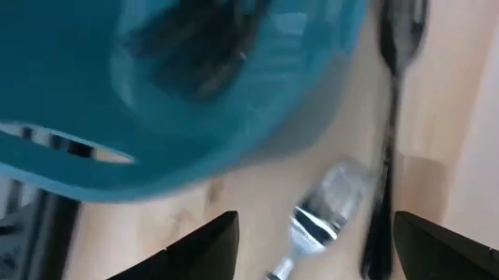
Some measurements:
In the camera picture, the jaws need to travel toward the dark utensil at (x=387, y=149) by going up.
Along the gripper's pointing direction, the dark utensil at (x=387, y=149) lies ahead of the fingertips by 5.5 centimetres.
